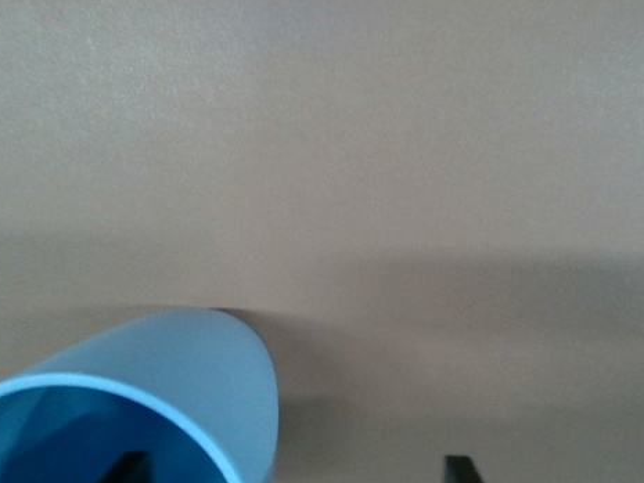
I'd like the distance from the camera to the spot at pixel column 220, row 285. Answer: 8.5in
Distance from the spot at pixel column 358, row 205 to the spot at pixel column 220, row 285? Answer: 2.5in
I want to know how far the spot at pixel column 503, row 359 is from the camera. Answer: 8.4in
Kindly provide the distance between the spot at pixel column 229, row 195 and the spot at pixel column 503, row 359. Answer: 5.0in
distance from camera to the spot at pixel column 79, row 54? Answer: 8.2in
